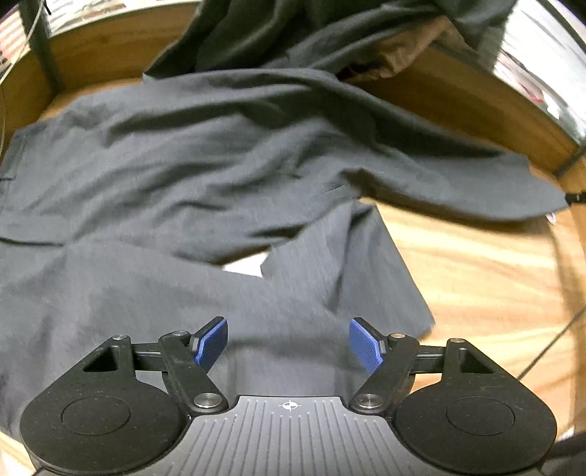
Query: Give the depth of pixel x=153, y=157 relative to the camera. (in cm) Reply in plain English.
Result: The distance from the camera to pixel x=153, y=157 is 23.9 cm.
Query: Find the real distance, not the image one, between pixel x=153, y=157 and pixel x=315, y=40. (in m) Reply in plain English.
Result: The distance from pixel x=153, y=157 to pixel x=315, y=40 is 0.213 m.
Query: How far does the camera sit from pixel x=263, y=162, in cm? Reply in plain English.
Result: Looking through the camera, pixel x=263, y=162 is about 26.6 cm away.
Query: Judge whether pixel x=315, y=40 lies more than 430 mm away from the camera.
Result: No
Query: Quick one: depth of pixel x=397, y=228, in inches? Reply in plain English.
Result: The estimated depth of pixel x=397, y=228 from the camera is 11.3 in.
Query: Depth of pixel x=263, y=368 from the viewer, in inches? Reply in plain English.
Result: The camera sees pixel x=263, y=368 at a depth of 7.5 in.
